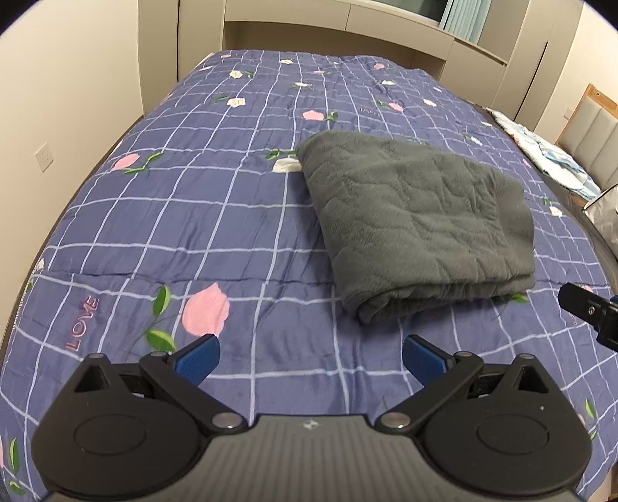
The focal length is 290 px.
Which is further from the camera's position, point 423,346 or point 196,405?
point 423,346

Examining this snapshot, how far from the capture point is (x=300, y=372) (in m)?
0.20

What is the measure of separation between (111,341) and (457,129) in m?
0.80

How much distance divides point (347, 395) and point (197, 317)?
0.13 meters

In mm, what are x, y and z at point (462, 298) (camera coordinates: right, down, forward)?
(141, 29, 241)

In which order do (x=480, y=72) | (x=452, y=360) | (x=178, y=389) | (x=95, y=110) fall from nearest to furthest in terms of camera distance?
(x=178, y=389) → (x=452, y=360) → (x=95, y=110) → (x=480, y=72)

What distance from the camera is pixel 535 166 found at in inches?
29.56

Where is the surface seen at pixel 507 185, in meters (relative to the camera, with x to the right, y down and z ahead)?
(0.243, -0.102, 0.286)

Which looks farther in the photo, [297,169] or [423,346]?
[297,169]

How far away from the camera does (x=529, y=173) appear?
0.55m

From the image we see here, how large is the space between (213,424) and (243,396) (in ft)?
0.46

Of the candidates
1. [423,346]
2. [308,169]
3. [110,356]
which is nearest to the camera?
[423,346]

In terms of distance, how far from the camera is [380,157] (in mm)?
268

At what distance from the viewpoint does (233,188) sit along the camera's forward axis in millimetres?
326

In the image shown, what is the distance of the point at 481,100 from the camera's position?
1.48 meters

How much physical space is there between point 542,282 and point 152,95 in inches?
80.40

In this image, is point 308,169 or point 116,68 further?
point 116,68

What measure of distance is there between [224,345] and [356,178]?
7.10 inches

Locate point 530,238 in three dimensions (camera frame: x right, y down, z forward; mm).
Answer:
(261, -35, 269)

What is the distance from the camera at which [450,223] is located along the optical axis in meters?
0.25

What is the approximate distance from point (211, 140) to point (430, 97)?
77.0 centimetres

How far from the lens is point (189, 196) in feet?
0.99

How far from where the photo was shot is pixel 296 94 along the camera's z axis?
575 millimetres
